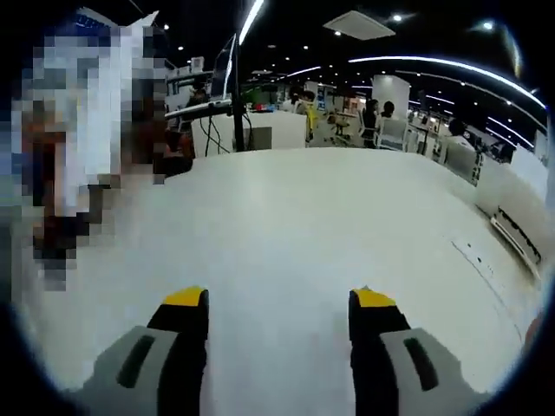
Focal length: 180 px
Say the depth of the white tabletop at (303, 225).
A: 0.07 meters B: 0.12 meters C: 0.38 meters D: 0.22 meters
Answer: D
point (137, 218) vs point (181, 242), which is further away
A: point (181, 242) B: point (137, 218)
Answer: B
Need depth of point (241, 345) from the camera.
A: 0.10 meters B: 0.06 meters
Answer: A
